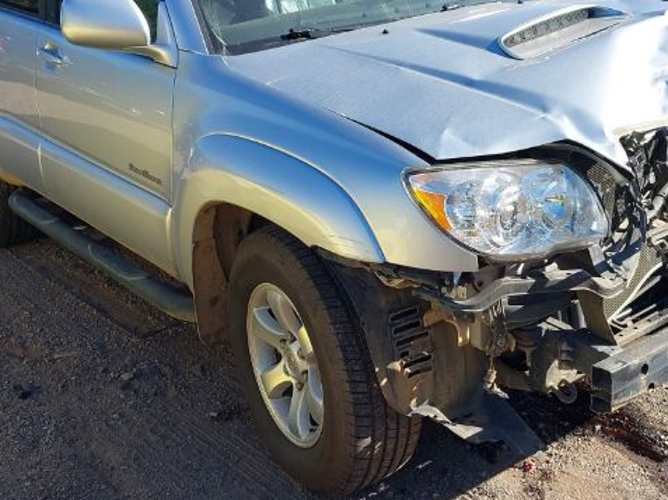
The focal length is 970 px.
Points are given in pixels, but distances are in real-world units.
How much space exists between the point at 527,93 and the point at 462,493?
1388 millimetres

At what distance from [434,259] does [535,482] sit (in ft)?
3.80

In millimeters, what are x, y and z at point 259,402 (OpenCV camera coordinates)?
(-260, 539, 3518)

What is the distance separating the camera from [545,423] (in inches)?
143

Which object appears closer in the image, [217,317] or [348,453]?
[348,453]

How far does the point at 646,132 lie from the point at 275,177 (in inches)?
44.3

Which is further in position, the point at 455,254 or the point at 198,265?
the point at 198,265

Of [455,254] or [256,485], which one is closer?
[455,254]

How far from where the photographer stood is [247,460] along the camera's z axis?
3618mm

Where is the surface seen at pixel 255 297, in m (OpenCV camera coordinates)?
(-0.26, 0.16, 3.35)

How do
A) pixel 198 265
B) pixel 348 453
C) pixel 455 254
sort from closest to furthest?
pixel 455 254
pixel 348 453
pixel 198 265

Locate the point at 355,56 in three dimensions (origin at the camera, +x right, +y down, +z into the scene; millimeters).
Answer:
(71, -654, 3271)

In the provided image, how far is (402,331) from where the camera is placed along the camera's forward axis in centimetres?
284

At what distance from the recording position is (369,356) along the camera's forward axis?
115 inches

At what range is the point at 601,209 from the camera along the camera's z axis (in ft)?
9.05

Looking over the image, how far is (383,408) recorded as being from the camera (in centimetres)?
299

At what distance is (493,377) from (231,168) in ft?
3.45

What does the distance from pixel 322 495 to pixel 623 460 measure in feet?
3.48

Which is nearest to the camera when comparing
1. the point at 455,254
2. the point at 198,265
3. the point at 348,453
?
the point at 455,254

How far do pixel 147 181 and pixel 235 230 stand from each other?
1.60ft

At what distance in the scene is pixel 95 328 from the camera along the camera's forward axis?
478 centimetres

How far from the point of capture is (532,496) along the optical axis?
3.27m

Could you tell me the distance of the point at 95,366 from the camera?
4416 millimetres
